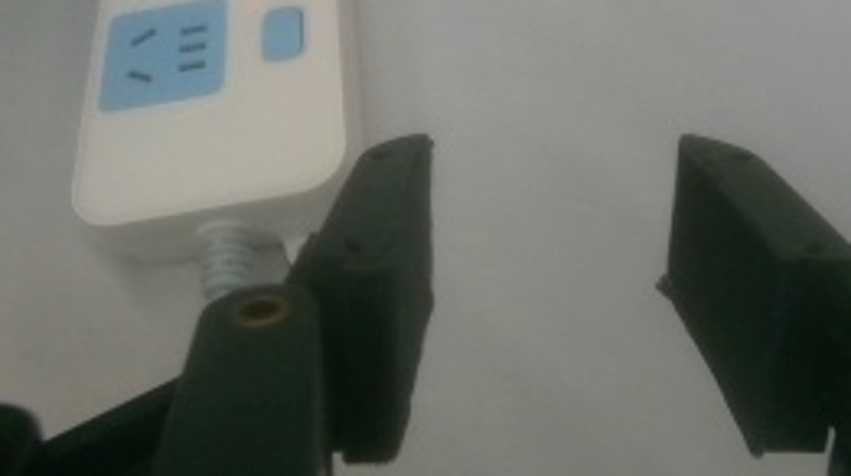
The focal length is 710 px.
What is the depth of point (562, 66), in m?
0.22
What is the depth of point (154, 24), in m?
0.20
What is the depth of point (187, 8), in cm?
20.2
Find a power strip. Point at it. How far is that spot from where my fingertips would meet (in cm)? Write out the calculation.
Where the fingertips would meet: at (547, 184), depth ≈ 11.2 cm
Power strip: at (220, 141), depth ≈ 18.0 cm
Ahead = object depth − fingertip depth = 18.0 − 11.2 = 6.8 cm
Right of the fingertips ≈ -7.8 cm
Down from the fingertips ≈ -0.7 cm
Total distance = √(ahead² + right² + down²) = √(6.8² + (-7.8)² + (-0.7)²) = 10.4 cm
